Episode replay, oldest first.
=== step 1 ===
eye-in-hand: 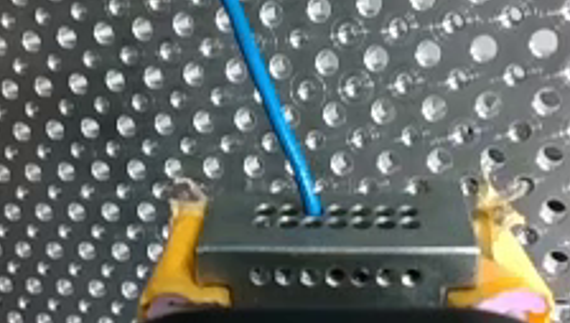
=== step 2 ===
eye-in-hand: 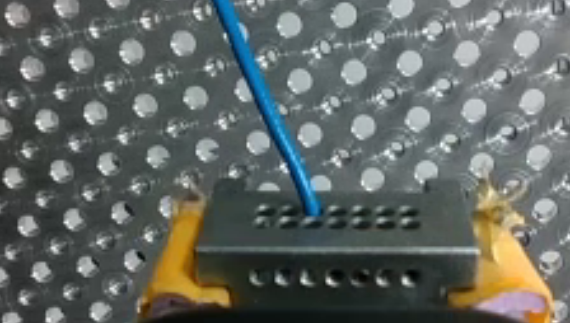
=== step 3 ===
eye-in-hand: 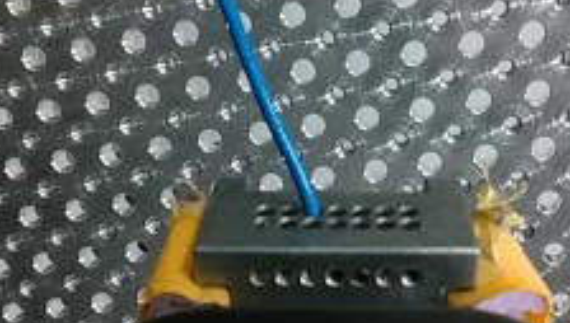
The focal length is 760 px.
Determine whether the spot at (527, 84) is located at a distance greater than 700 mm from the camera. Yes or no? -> no
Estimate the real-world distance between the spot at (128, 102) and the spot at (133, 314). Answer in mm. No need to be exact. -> The 3D distance between the spot at (128, 102) and the spot at (133, 314) comes to 92 mm.
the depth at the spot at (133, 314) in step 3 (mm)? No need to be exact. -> The distance from the camera to the spot at (133, 314) in step 3 is 332 mm.
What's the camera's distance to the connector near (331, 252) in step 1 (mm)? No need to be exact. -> The depth of the connector near (331, 252) in step 1 is 115 mm.
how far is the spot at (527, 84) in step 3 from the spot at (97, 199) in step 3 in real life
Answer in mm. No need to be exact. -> A straight line from the spot at (97, 199) in step 3 to the spot at (527, 84) in step 3 would be 179 mm long.
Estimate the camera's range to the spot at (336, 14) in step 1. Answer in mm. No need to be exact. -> The depth of the spot at (336, 14) in step 1 is 288 mm.
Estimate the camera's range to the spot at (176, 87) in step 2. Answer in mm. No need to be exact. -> The distance from the camera to the spot at (176, 87) in step 2 comes out to 309 mm.
